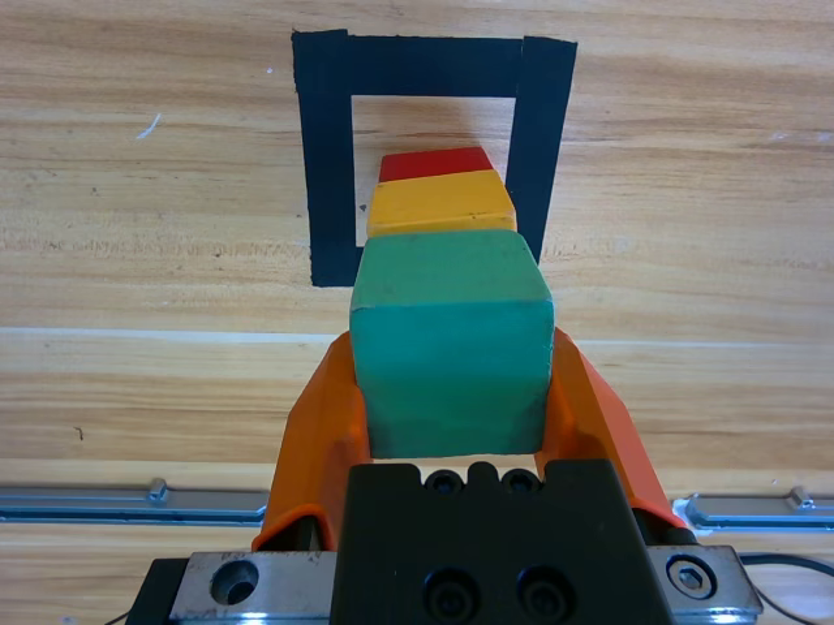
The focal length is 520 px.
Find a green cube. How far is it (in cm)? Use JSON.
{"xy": [452, 313], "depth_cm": 10.5}
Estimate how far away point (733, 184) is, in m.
0.211
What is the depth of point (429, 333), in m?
0.107
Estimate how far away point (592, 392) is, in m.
0.107
